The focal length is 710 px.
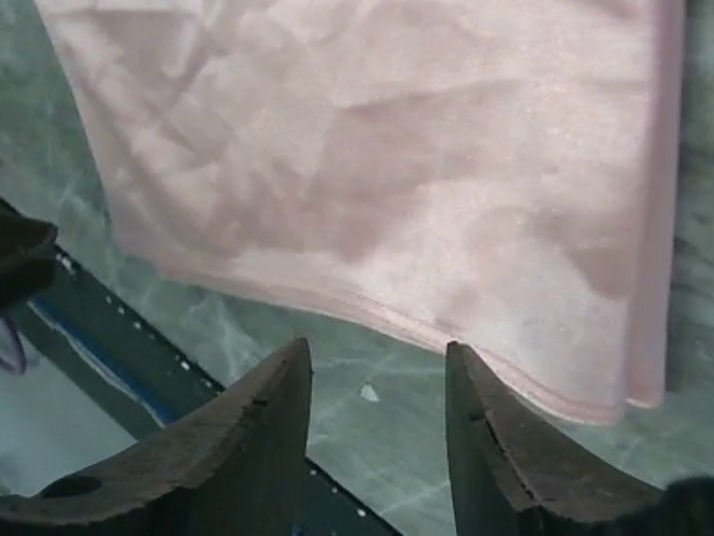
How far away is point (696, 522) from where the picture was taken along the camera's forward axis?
3.2cm

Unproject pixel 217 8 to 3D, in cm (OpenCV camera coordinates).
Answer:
(-4.5, -8.5, 23.4)

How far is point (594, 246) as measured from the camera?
0.604 feet

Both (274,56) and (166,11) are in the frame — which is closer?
(274,56)

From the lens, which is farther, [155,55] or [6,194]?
[6,194]

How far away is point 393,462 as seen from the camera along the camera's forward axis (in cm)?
29.5

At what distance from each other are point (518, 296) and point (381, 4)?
3.60 inches

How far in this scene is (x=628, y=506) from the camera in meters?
0.065

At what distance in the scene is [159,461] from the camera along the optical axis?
0.284 feet

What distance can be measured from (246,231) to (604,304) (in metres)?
0.147

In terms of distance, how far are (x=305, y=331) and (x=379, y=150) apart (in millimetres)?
101

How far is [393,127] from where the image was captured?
8.20 inches

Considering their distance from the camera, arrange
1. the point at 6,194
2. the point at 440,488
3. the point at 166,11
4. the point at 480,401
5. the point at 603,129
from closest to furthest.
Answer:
the point at 480,401 < the point at 603,129 < the point at 166,11 < the point at 440,488 < the point at 6,194

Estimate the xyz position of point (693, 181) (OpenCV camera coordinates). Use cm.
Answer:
(7.8, -2.0, 15.9)

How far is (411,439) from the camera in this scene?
0.279 meters

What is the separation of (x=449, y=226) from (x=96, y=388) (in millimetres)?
336

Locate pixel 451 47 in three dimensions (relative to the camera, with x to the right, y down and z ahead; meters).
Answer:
(0.025, -0.057, 0.183)

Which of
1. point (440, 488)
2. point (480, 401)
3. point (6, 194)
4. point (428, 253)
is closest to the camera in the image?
point (480, 401)

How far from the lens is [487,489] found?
0.078 metres

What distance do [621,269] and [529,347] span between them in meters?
0.044

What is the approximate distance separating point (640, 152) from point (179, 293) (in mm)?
242

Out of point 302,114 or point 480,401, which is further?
point 302,114

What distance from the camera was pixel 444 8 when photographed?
180 mm
